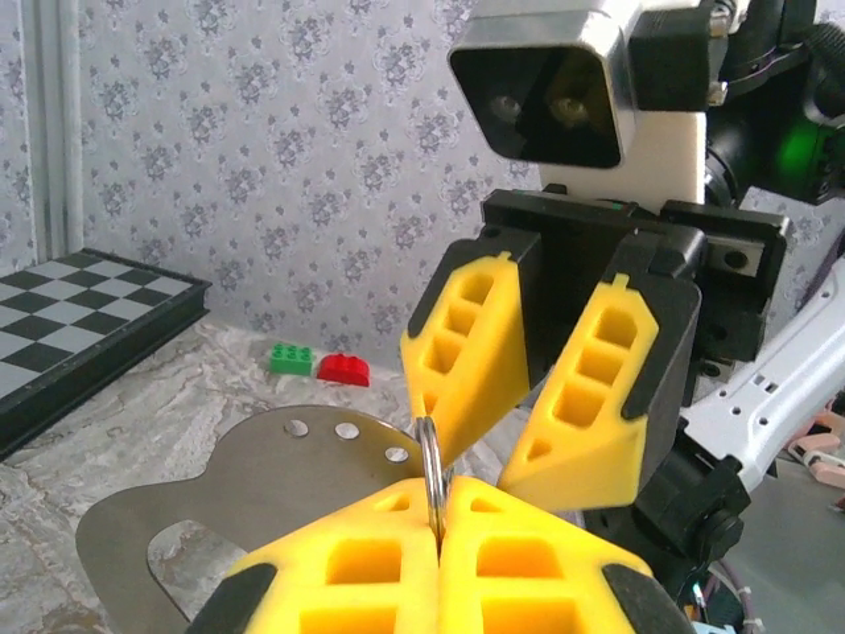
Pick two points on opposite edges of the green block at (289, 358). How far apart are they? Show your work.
Physical span ≈ 4.8 cm
Edges: (269, 357), (312, 361)
Span in the image = √((312 − 269)² + (361 − 357)²) = 43 px
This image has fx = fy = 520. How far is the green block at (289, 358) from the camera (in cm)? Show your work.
Distance = focal length × physical span / span in the image = 520 × 4.8 / 43 = 58.0 cm
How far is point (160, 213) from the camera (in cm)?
71.4
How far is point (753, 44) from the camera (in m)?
0.174
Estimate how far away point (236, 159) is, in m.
0.675
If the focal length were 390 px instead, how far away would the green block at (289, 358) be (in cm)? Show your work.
Distance = focal length × physical span / span in the image = 390 × 4.8 / 43 = 43.5 cm
